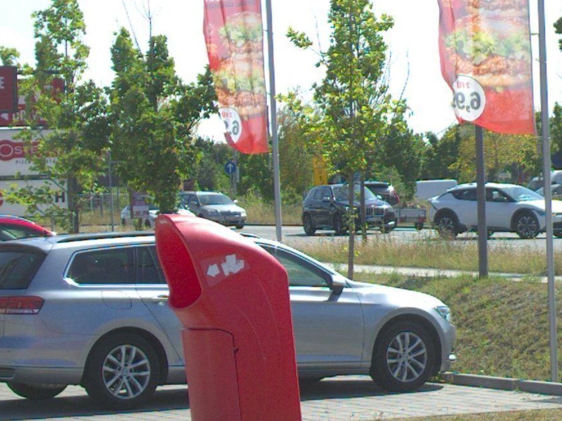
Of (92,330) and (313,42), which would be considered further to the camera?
(313,42)

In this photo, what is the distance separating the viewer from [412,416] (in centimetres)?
1763

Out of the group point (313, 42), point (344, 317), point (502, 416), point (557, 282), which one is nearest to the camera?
point (502, 416)

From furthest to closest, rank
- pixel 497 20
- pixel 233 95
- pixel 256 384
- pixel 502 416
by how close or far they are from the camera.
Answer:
pixel 233 95
pixel 497 20
pixel 502 416
pixel 256 384

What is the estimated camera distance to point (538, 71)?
28815mm

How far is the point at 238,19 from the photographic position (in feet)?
119

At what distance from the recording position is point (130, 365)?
18393mm

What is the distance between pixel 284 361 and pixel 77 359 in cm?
440

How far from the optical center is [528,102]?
95.0 feet

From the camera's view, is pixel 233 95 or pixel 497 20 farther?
pixel 233 95

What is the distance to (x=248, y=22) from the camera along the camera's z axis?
1422 inches

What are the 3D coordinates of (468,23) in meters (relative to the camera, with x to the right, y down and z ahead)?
(2.45, -2.42, 29.26)

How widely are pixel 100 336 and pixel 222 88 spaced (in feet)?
65.9

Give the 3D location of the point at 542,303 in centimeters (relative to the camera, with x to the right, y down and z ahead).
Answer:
(395, 139, 3381)

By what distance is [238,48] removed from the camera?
3620 cm

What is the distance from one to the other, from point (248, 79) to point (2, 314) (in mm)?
18045

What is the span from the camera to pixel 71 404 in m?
19.4

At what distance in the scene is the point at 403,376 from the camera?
1986cm

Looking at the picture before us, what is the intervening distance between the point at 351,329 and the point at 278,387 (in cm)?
537

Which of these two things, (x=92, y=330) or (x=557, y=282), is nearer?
(x=92, y=330)

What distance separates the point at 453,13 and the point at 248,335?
617 inches

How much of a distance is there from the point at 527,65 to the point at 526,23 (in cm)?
55

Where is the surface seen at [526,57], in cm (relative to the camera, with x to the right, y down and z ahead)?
(316, -196, 2884)
